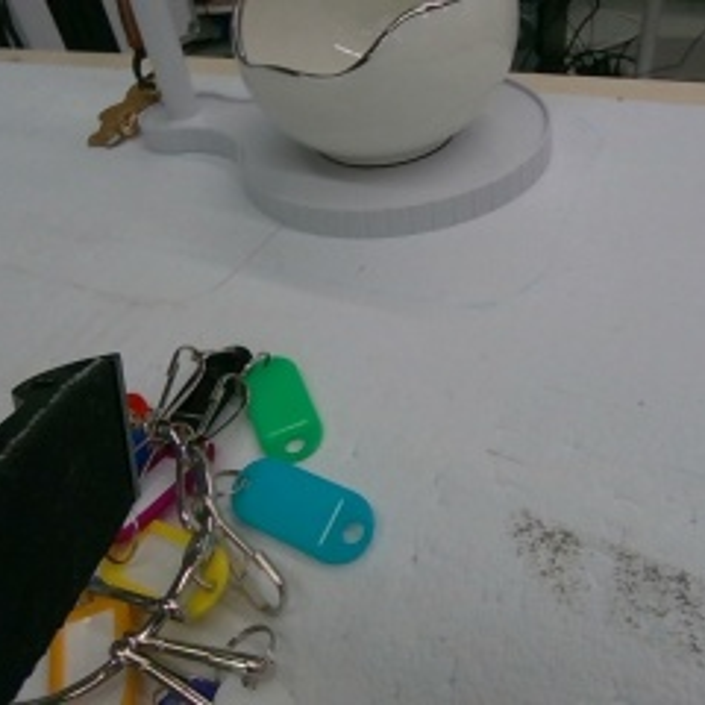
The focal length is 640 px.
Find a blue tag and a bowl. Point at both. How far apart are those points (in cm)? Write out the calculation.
Blue tag: at (301, 506), depth ≈ 18.7 cm
Bowl: at (374, 74), depth ≈ 25.7 cm
Gap across the image ≈ 15.9 cm
Depth gap = 25.7 - 18.7 = 7.0 cm
Straight-line distance = √(gap across the image² + depth gap²) = √(15.9² + 7.0²) = 17.4 cm
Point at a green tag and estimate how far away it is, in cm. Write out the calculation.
Location: (286, 424)
Edges: (253, 421), (310, 397)
Size in pixels = √((310 - 253)² + (421 - 397)²) = 62 px
Physical size ≈ 2.1 cm
Depth = focal length · physical size / size in pixels = 640 · 2.1 / 62 = 21.7 cm
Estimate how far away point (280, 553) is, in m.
0.185
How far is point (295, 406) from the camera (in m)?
0.217
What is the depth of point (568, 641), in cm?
15.7
